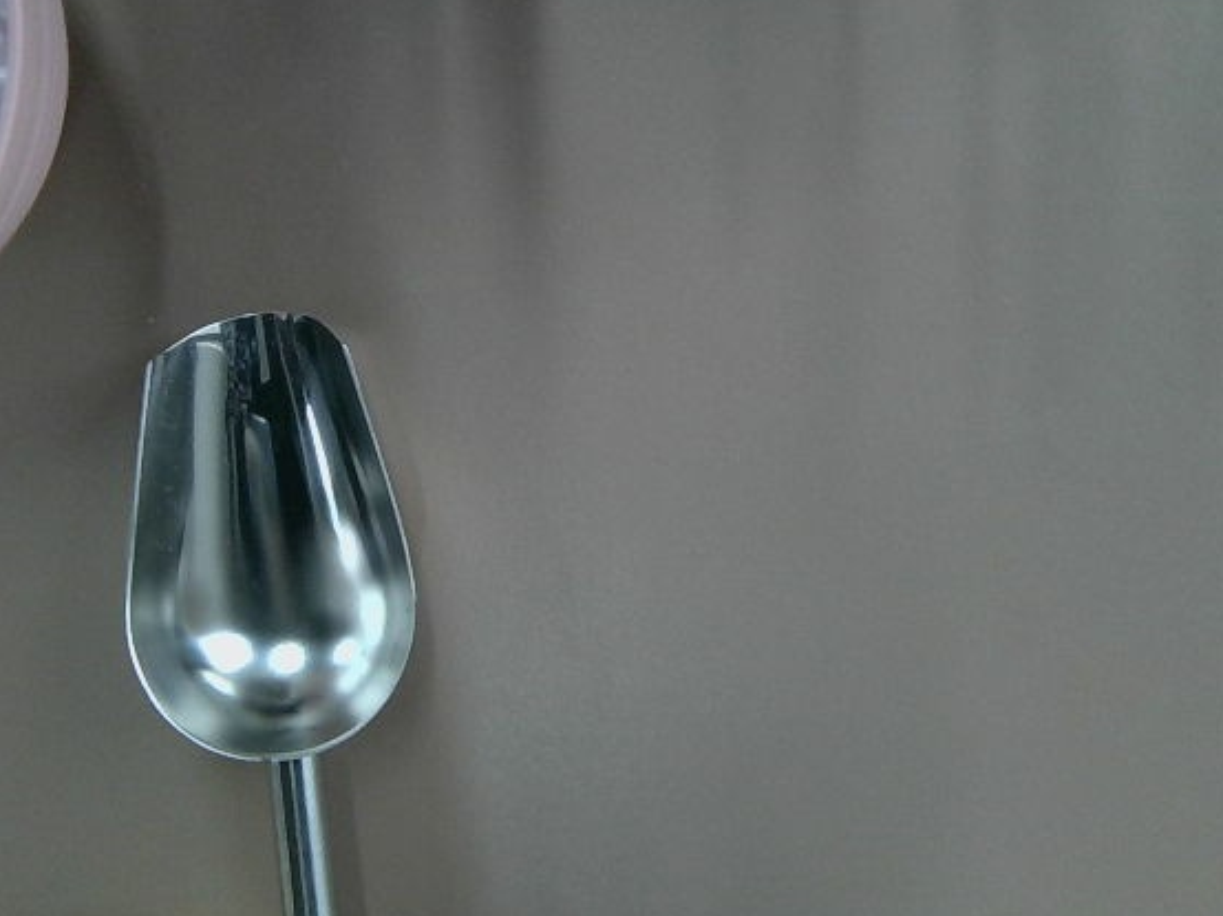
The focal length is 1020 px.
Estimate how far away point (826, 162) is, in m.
0.352
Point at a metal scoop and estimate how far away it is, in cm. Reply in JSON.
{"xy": [270, 599], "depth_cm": 34.3}
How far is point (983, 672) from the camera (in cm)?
37.8
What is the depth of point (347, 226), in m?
0.358
